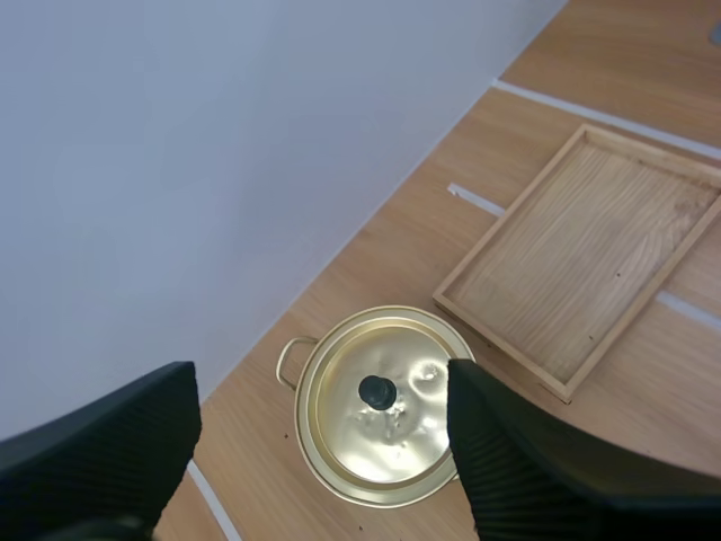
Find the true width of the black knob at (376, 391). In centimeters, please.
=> 3.4
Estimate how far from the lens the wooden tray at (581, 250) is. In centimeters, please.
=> 43.6
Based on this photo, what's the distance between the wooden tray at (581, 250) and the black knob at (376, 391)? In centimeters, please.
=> 25.2
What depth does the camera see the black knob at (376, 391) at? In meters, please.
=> 0.352
